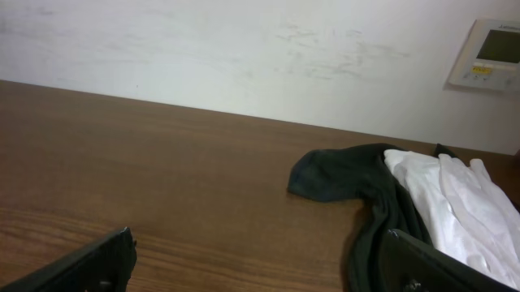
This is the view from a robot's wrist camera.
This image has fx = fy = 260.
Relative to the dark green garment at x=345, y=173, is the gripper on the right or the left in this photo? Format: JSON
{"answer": "left"}
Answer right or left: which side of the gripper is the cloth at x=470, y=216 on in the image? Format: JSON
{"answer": "right"}
